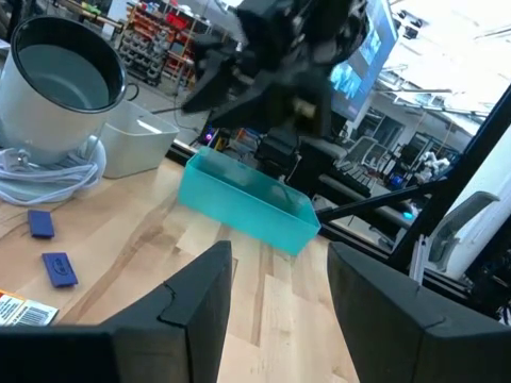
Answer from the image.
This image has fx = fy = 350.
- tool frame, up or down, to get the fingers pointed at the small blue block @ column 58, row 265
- The gripper should go down.
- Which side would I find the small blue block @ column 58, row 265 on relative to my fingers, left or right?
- The answer is left.
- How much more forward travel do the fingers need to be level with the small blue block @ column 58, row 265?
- Around 16.1 centimeters to go.
